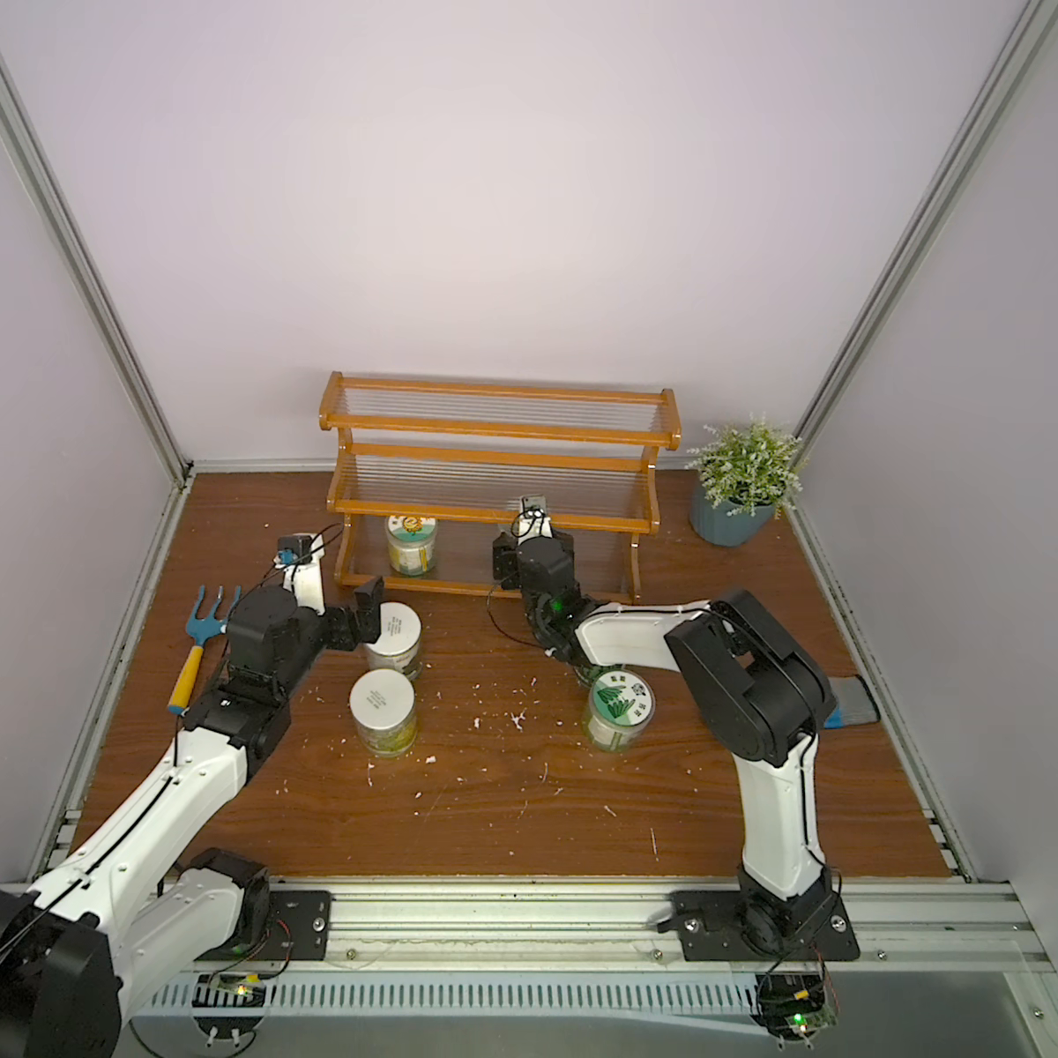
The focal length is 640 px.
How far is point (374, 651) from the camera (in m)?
0.883
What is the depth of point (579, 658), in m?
0.753
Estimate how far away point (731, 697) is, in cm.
53.3
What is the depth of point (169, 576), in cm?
109.6
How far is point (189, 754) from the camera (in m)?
0.550
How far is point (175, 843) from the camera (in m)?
0.500
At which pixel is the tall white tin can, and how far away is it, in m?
(382, 701), 0.826 m
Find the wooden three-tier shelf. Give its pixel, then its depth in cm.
(464, 460), 102.2 cm
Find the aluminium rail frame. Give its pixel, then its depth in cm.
(470, 945), 74.2 cm
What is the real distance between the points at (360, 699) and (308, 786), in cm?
14.6
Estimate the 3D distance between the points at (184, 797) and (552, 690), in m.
0.563
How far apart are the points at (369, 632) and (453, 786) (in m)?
0.269
